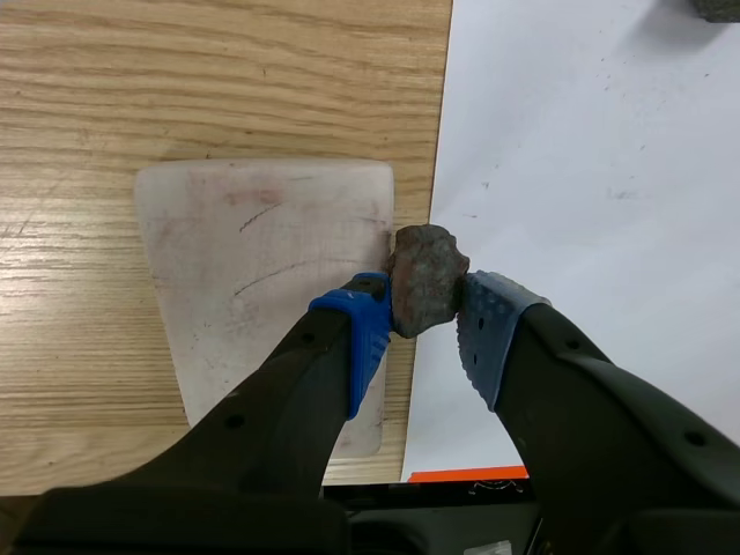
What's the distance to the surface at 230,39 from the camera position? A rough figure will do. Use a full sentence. The surface at 230,39 appears at a camera distance of 99 millimeters.
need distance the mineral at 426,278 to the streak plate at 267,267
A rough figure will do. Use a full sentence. The mineral at 426,278 and the streak plate at 267,267 sit about 43 millimeters from each other.
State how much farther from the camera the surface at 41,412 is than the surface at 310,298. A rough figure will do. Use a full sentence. Relative to the camera, the surface at 41,412 is deeper than the surface at 310,298 by 29 millimeters.
